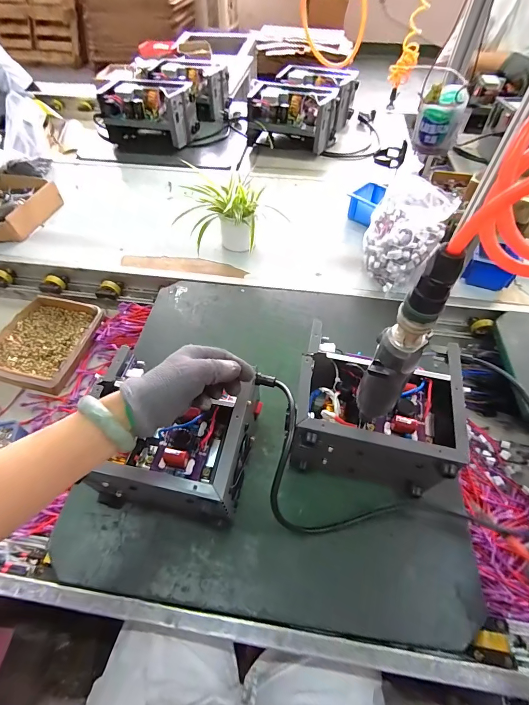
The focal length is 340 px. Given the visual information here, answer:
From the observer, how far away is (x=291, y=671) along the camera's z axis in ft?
1.72

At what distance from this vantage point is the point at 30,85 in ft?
5.44

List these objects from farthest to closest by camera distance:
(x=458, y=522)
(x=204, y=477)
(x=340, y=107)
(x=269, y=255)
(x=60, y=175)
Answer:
(x=340, y=107) > (x=60, y=175) > (x=269, y=255) > (x=458, y=522) > (x=204, y=477)

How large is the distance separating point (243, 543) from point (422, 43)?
1.77 m

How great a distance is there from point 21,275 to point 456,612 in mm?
1124

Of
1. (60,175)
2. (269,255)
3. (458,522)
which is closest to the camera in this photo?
(458,522)

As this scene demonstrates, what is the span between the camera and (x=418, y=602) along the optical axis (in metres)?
0.46

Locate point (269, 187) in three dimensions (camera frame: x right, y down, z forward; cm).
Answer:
(1.6, -48.5, 98.9)

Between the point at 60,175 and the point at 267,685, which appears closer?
the point at 267,685

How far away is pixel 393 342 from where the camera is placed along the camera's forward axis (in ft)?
0.95

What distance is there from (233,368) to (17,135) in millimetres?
1218

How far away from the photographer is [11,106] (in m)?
1.06

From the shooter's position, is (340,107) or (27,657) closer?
(27,657)

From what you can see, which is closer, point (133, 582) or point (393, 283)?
point (133, 582)

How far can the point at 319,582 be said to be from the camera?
477 millimetres

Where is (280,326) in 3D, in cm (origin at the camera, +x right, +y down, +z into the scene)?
(3.3, -5.5, 71.6)

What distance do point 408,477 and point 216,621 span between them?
31.7 centimetres

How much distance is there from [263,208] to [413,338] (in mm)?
673

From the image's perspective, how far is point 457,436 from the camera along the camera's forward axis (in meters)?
0.43

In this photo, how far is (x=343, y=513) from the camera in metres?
0.52

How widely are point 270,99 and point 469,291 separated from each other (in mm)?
920

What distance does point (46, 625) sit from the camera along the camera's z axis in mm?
965

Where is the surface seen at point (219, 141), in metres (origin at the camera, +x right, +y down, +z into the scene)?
(-0.172, -0.813, 1.290)
